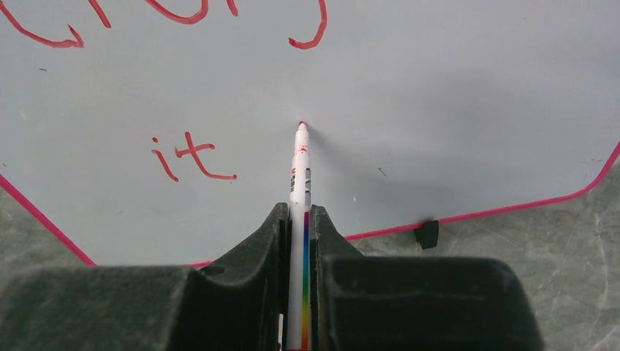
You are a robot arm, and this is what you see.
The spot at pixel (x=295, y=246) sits 12 centimetres from the camera.
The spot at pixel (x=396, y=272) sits 3 centimetres from the camera.
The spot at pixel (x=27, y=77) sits 15 centimetres from the camera.
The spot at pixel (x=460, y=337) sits 3 centimetres from the camera.
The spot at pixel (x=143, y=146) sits 19 centimetres from the camera.
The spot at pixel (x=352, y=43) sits 16 centimetres from the camera.
